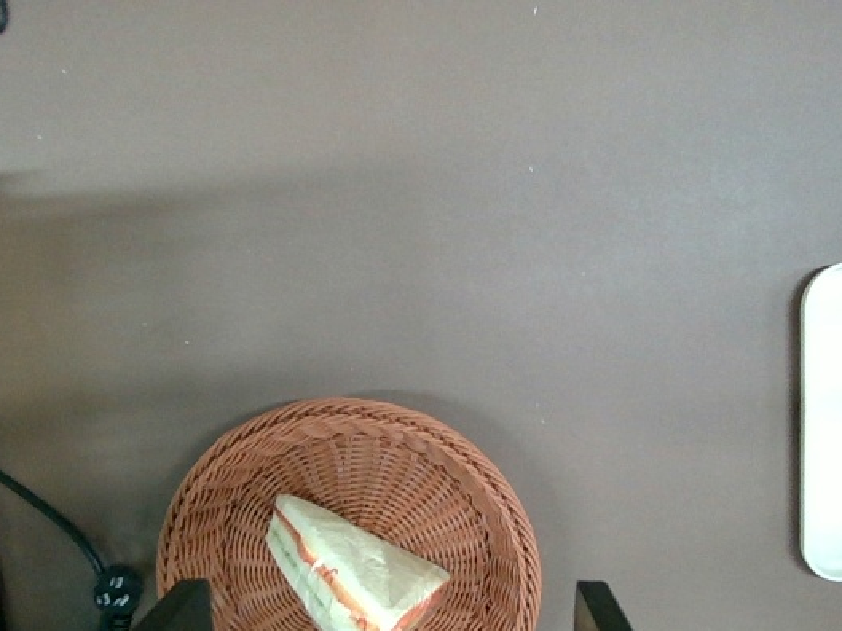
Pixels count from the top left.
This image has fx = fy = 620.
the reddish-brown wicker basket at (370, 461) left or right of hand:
Left.
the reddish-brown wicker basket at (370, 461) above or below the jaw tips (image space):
Above.
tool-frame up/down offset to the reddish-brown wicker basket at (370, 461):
Down: 58 millimetres.
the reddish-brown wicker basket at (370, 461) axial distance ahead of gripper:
326 millimetres.
